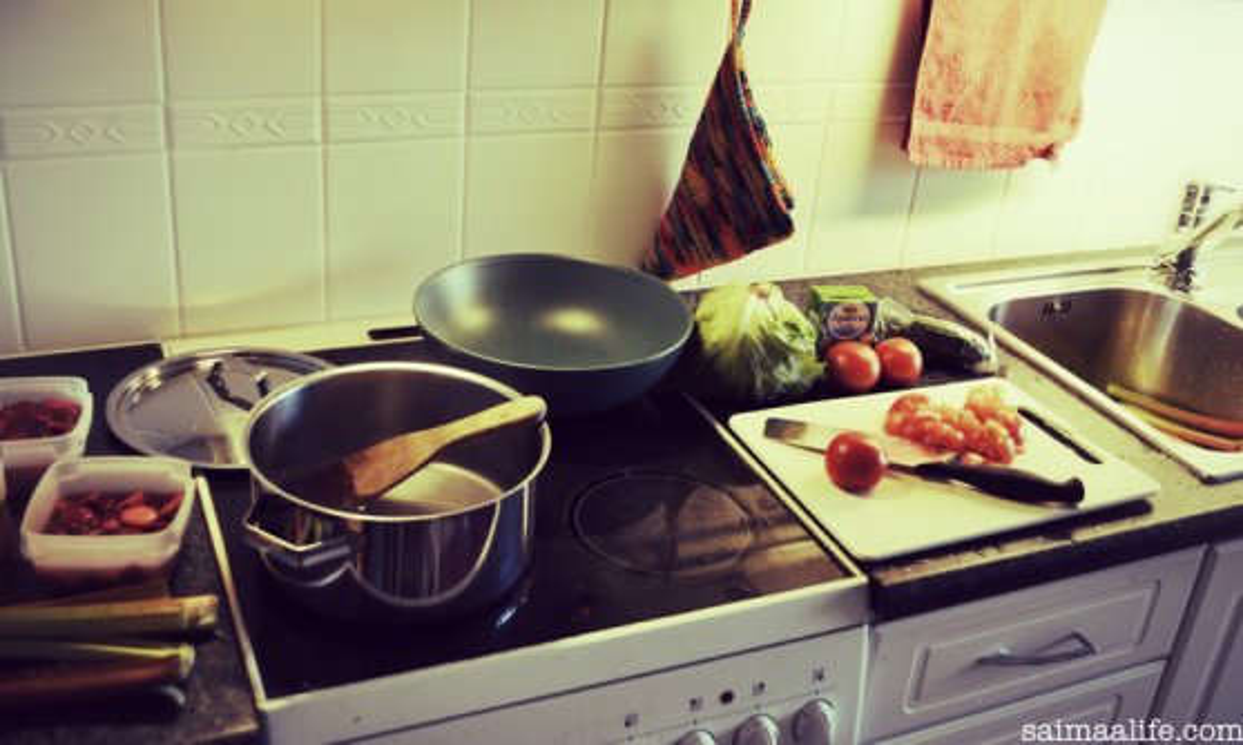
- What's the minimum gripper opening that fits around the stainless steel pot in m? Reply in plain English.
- Roughly 0.23 metres.
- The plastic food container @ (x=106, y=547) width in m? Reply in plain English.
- Close to 0.14 metres.
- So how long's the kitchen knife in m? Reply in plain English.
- About 0.30 metres, I think.
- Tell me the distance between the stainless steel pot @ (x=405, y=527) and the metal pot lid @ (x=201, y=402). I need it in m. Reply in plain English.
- roughly 0.42 metres
